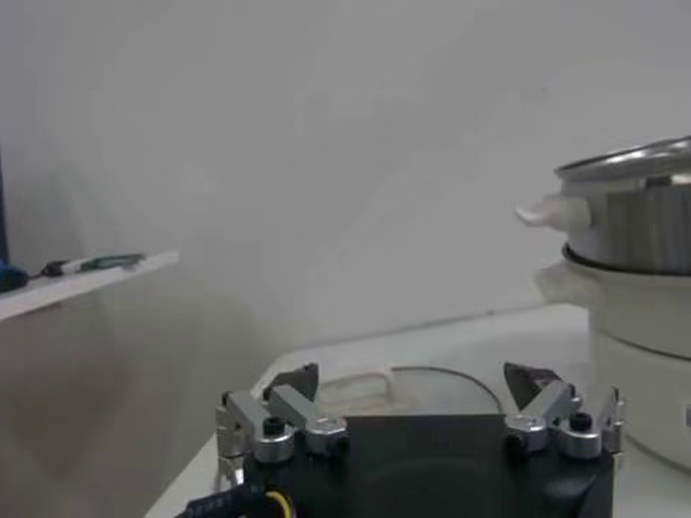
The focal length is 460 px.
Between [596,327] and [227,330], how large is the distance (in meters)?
0.616

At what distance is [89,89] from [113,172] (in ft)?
0.441

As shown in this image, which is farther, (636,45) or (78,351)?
(78,351)

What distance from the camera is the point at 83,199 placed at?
82.0 cm

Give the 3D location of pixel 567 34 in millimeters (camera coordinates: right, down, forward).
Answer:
(317, -320, 630)

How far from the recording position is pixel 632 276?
28.3cm

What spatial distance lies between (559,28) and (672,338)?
0.528m

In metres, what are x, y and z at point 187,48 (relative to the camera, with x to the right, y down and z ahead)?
(-0.242, -0.326, 0.741)

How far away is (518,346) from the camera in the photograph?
58.0cm

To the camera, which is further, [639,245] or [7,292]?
[7,292]

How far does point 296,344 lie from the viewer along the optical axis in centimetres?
79.5

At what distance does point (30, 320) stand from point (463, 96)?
84.7cm

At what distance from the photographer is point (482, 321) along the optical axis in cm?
70.0

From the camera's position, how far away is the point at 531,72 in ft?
2.128

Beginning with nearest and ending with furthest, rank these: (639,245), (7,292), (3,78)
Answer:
(639,245) → (7,292) → (3,78)

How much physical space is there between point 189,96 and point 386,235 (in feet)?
1.248

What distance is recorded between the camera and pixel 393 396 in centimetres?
45.1

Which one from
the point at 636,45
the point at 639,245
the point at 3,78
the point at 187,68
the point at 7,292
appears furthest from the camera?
the point at 3,78

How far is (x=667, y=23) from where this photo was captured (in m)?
0.600

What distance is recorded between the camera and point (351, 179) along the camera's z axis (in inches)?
28.64

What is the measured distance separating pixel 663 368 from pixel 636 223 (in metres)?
0.099

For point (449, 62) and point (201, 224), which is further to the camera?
point (201, 224)

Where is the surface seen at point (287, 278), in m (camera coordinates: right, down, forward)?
(-0.093, 0.031, 0.776)
